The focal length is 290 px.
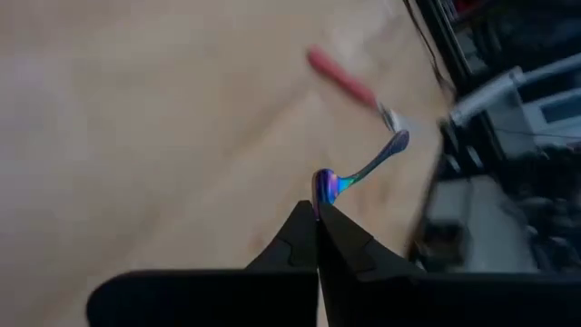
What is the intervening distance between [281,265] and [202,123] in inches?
5.90

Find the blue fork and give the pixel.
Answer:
(326, 193)

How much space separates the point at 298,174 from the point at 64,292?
0.163 meters

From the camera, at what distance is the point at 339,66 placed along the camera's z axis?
327mm

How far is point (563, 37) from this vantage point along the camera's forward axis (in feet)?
1.570

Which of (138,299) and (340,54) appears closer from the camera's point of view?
(138,299)

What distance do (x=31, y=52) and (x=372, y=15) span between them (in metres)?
0.406

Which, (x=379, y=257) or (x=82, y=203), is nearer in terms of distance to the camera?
(x=379, y=257)

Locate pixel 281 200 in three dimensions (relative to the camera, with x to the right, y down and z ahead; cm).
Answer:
(-0.8, 2.6, 22.3)

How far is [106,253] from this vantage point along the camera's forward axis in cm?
13.9

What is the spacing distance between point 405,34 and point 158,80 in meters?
0.458

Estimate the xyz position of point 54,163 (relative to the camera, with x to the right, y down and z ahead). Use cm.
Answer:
(-10.8, -0.1, 13.2)

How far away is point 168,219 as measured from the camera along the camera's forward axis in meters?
0.162

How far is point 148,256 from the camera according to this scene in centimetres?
15.1

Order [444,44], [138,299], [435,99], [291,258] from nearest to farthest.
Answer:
[138,299] → [291,258] → [435,99] → [444,44]

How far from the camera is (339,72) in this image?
309 millimetres

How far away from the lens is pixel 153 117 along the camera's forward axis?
0.555 ft

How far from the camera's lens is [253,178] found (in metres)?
0.209
